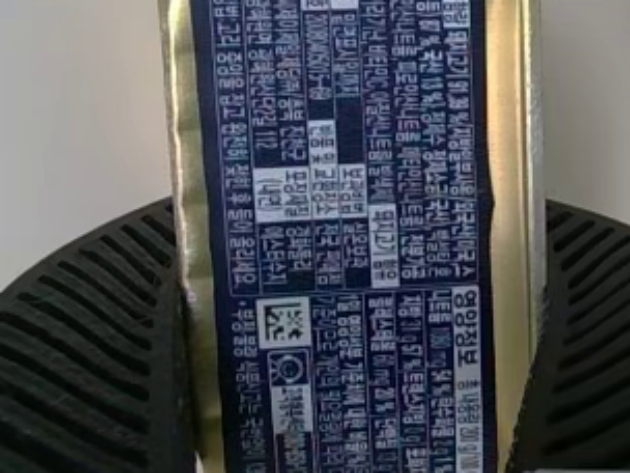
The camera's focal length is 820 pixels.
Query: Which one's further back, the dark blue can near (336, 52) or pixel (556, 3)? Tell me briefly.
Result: Looks like pixel (556, 3).
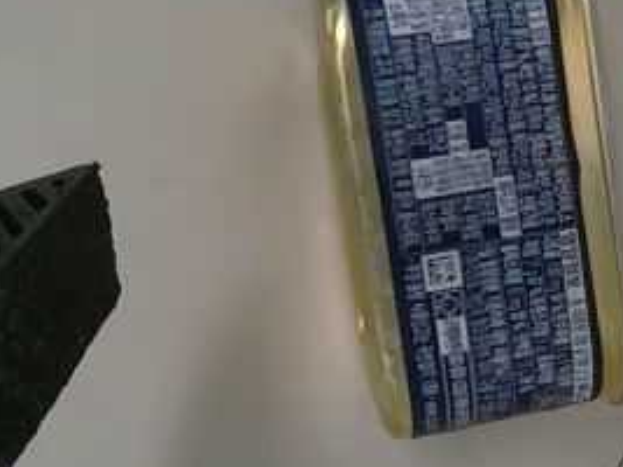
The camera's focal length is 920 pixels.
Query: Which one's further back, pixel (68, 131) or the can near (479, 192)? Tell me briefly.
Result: Looks like pixel (68, 131).
